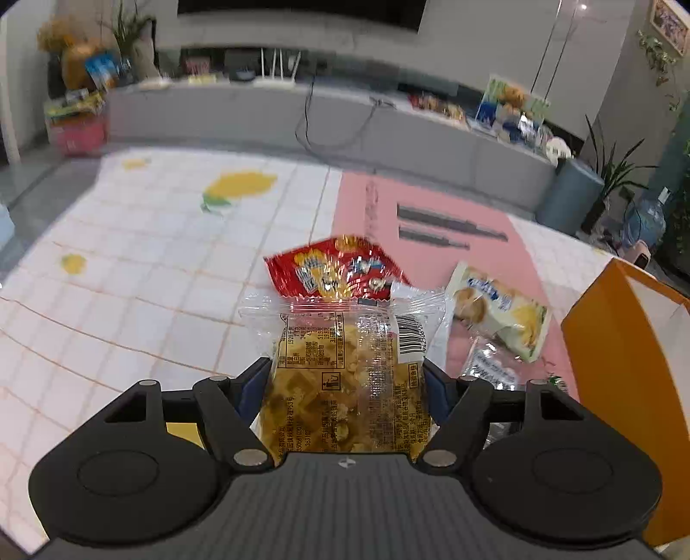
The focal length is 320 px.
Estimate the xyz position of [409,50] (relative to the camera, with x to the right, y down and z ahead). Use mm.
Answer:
(304, -1162, 1240)

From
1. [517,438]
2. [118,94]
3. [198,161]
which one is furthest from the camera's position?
[118,94]

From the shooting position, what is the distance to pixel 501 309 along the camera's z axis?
0.957ft

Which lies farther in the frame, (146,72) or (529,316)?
(146,72)

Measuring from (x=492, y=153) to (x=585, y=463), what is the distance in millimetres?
1605

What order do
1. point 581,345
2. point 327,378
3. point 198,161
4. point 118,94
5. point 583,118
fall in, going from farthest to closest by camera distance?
1. point 583,118
2. point 118,94
3. point 198,161
4. point 581,345
5. point 327,378

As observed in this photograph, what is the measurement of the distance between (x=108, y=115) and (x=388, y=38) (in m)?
1.546

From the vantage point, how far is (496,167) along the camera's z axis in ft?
4.567

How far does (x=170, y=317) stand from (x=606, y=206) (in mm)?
2208

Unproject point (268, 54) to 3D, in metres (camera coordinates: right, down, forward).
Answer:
(-0.391, -1.156, 1.251)

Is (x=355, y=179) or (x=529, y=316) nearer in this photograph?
(x=529, y=316)

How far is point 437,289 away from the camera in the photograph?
1.105 feet

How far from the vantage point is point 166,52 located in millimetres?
1248

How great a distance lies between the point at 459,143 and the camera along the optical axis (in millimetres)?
1334

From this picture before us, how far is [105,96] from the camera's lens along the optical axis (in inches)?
44.69

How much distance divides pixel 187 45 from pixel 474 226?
1.804 metres

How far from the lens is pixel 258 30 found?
1185 millimetres

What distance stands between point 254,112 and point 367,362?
149.9 centimetres

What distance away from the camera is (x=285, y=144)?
140.1 centimetres

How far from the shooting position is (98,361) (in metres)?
0.203

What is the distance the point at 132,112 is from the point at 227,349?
1737 mm

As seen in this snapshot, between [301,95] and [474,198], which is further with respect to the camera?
[474,198]

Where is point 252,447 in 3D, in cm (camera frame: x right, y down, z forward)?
(-2.1, 3.5, 6.3)
